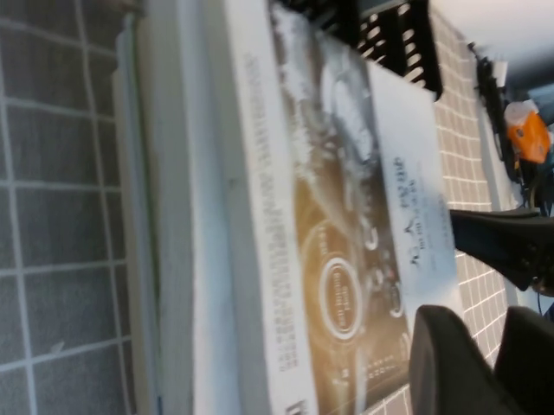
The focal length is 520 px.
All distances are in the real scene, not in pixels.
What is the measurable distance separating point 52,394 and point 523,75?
1.586 metres

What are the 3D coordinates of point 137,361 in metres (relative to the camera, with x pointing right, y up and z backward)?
(-0.068, -0.074, -0.263)

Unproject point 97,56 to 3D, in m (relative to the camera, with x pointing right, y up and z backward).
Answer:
(-0.096, 0.086, -0.286)

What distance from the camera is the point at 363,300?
0.887 ft

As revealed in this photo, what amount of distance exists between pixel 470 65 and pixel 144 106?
101.8 cm

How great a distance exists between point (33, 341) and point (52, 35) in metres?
0.151

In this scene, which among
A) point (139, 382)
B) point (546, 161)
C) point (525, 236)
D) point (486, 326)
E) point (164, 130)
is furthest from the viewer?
point (546, 161)

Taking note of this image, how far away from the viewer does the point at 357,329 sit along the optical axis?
0.259 metres

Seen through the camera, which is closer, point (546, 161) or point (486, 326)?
point (486, 326)

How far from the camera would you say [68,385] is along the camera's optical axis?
236 millimetres

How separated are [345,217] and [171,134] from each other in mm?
104

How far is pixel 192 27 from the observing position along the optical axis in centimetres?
21.9

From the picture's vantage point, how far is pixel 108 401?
251 millimetres

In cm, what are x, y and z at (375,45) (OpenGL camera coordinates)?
(8.7, 14.5, -44.8)

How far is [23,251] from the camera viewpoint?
0.755ft

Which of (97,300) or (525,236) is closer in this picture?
(97,300)

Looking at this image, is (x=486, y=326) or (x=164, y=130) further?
(x=486, y=326)

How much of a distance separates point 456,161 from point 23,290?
0.774 m

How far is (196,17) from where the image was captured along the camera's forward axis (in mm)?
223

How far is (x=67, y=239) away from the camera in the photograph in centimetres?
24.9

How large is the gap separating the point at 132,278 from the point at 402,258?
0.161 metres

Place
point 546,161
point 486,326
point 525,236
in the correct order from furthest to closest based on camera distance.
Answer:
point 546,161 > point 486,326 > point 525,236

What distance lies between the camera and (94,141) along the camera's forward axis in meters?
0.272
